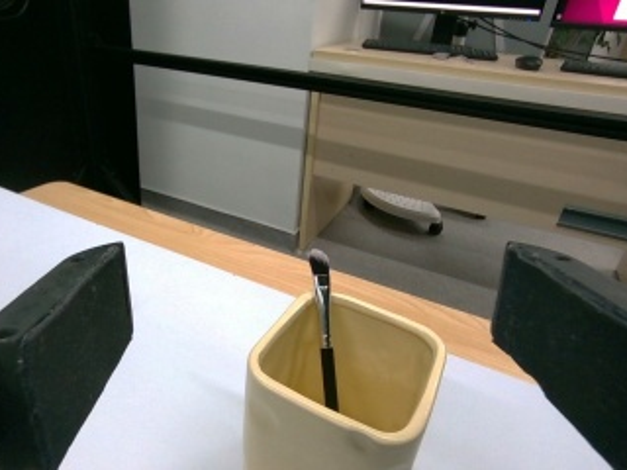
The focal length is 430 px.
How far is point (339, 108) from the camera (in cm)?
138.4
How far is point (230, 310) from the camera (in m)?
0.393
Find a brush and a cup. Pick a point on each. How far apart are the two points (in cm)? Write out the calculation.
Brush: pixel (318, 259), depth ≈ 23.5 cm
Cup: pixel (390, 353), depth ≈ 23.2 cm
Offset across the image ≈ 6.5 cm
Depth offset = 23.5 - 23.2 = 0.3 cm
Total distance = √(offset across the image² + depth offset²) = √(6.5² + 0.3²) = 6.5 cm
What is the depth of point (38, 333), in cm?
5.7
